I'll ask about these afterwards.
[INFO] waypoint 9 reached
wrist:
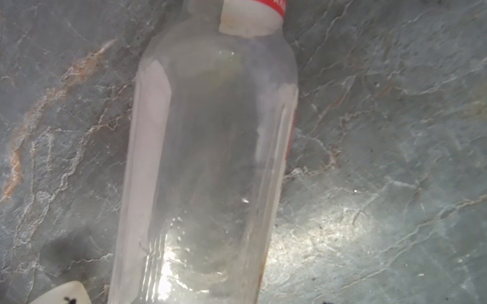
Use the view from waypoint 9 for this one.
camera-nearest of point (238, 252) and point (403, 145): Point (238, 252).
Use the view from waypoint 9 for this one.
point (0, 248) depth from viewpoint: 166 mm.
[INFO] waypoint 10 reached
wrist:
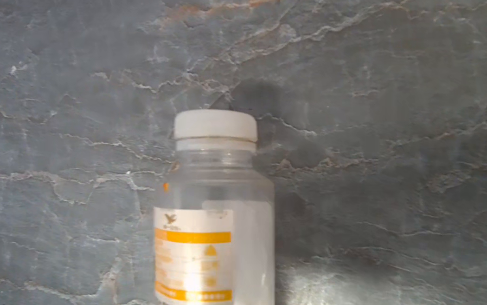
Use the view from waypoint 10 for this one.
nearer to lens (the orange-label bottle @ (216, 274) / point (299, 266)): The orange-label bottle @ (216, 274).
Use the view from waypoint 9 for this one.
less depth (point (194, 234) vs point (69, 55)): Point (194, 234).
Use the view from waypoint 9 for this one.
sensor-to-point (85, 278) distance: 168 mm.
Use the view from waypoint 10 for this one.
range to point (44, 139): 233 mm.
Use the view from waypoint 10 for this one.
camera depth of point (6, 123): 243 mm.
